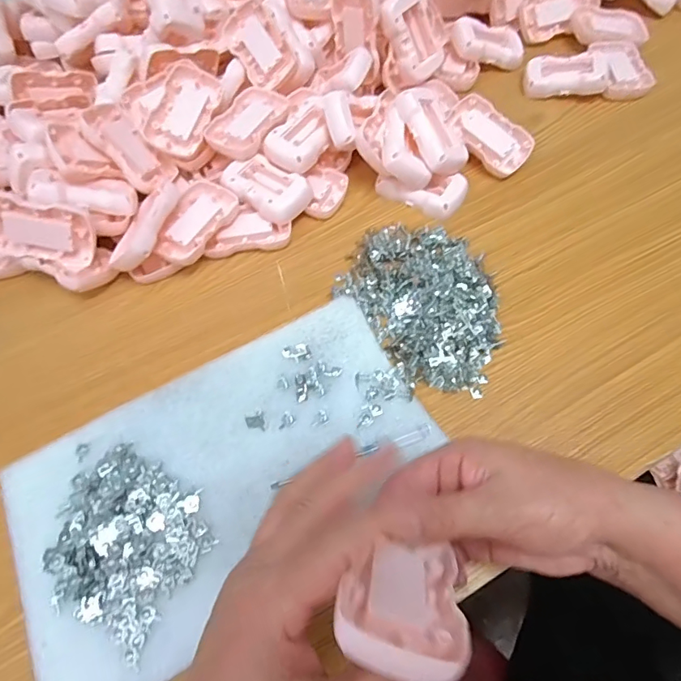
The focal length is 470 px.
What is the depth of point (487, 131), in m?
0.482
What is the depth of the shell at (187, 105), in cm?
47.0
